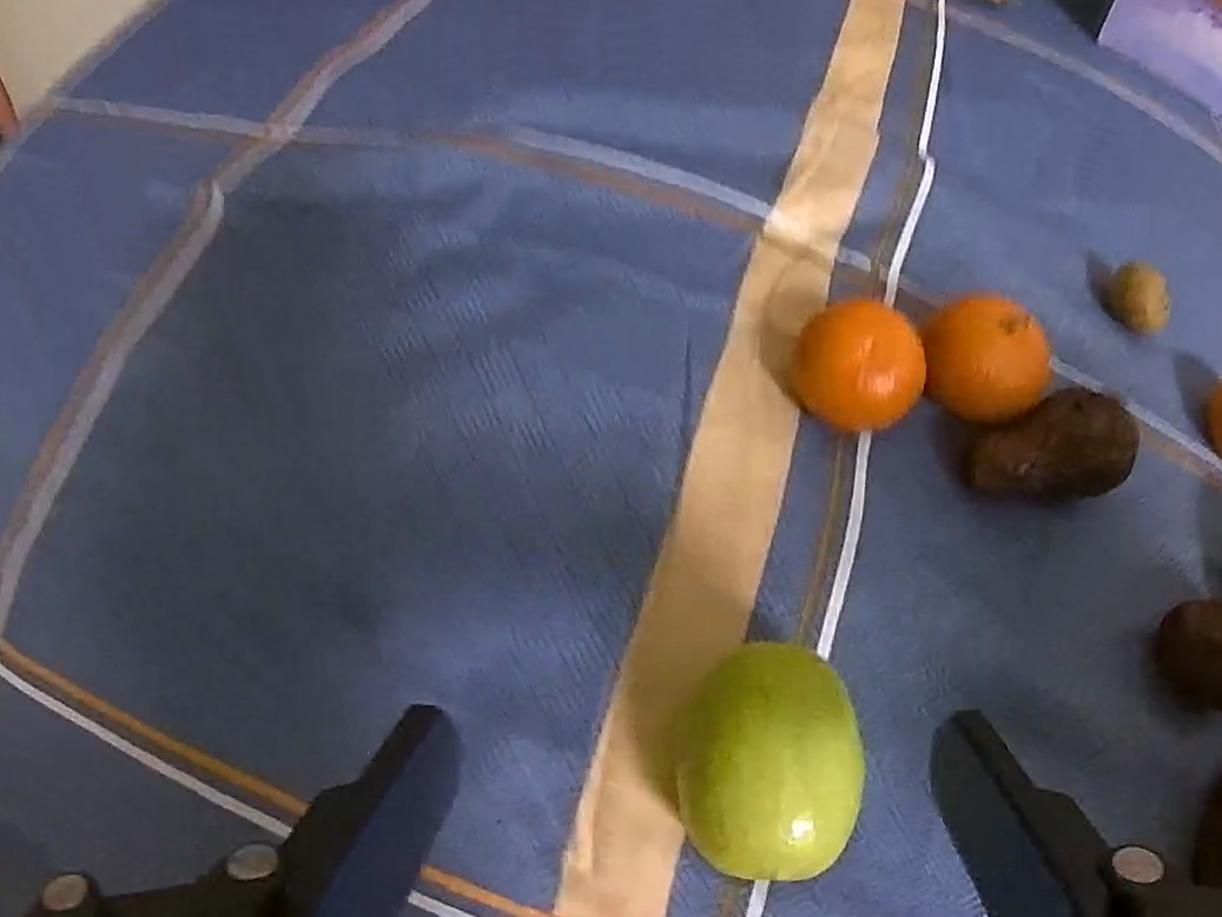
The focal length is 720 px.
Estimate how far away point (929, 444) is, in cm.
19.6
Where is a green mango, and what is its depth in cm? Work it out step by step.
Position in the image: (767, 747)
Endpoints: (675, 762), (863, 762)
Span in the image = 863 - 675 = 188 px
True span ≈ 3.7 cm
Distance = focal length * true span / span in the image = 720 * 3.7 / 188 = 14.2 cm
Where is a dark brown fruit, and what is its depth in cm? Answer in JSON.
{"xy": [1219, 652], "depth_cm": 16.1}
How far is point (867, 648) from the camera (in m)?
0.17
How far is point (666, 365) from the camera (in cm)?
19.5
